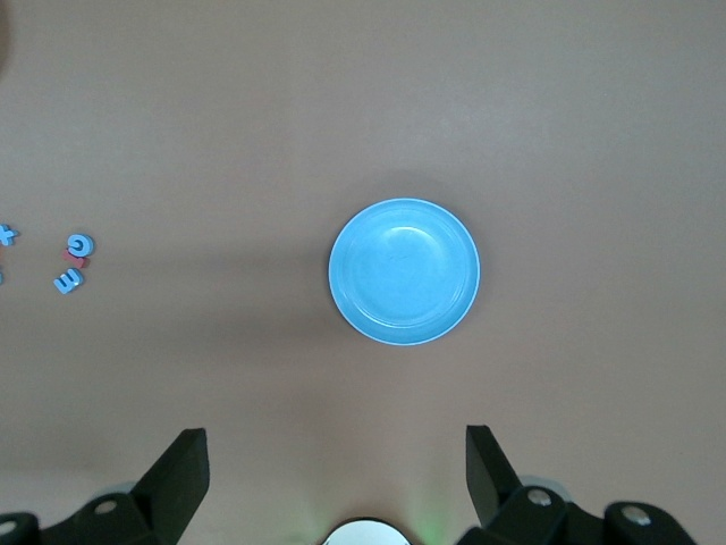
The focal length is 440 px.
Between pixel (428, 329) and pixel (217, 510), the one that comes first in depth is pixel (428, 329).
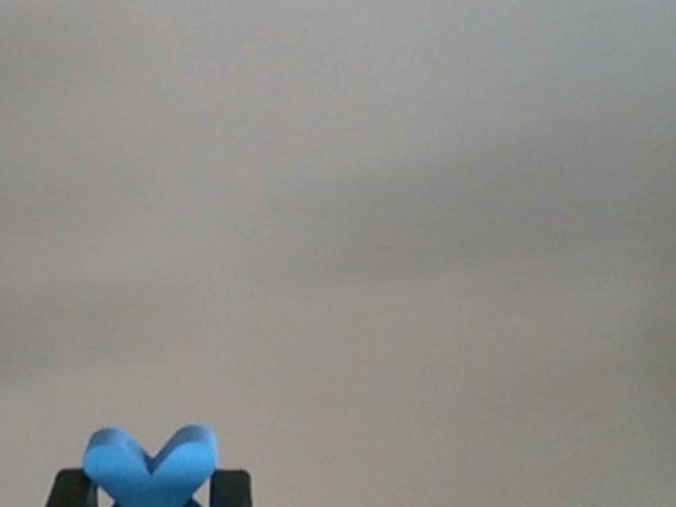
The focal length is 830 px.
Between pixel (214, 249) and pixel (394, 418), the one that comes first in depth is pixel (214, 249).
